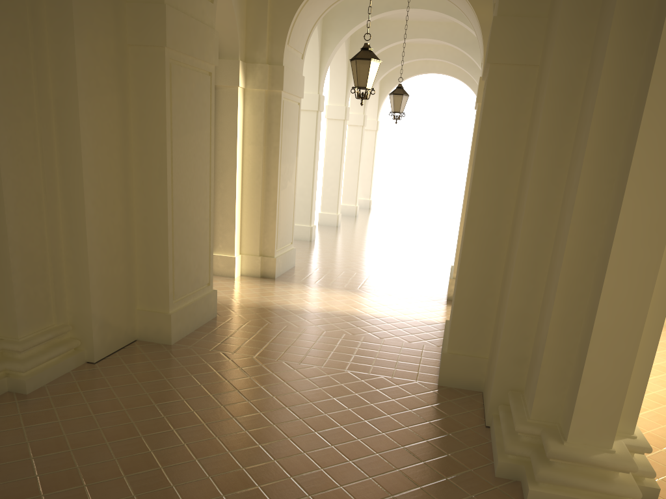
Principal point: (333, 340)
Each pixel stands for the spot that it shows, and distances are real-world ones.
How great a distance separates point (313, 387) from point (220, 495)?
7.62ft

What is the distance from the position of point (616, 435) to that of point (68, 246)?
5885 millimetres

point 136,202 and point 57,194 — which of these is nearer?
point 57,194

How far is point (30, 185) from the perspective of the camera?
581 cm

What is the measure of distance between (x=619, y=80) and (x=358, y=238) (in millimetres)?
14031

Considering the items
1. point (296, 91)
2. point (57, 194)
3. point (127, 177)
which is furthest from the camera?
point (296, 91)

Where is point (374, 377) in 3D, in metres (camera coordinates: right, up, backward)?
(0.52, -0.46, -7.00)

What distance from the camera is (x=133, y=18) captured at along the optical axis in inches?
252

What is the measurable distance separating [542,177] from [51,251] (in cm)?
508

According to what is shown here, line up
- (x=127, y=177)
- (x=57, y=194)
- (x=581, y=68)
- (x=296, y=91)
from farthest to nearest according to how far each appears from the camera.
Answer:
1. (x=296, y=91)
2. (x=127, y=177)
3. (x=57, y=194)
4. (x=581, y=68)

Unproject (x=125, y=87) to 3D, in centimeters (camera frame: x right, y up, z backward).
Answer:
(-240, 293, -659)

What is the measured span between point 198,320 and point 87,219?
7.83 feet

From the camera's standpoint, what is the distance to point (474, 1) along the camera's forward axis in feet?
31.4

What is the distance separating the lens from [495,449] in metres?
5.24

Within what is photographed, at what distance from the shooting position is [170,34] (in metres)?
6.47

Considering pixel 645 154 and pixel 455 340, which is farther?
pixel 455 340

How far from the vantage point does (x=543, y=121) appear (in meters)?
4.99

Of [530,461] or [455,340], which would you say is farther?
[455,340]

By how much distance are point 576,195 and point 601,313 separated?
0.94 m

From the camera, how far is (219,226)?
37.0 feet

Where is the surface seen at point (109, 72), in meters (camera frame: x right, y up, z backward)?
(-2.46, 2.95, -6.26)

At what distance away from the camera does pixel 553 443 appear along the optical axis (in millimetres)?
4663

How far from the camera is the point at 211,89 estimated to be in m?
7.77
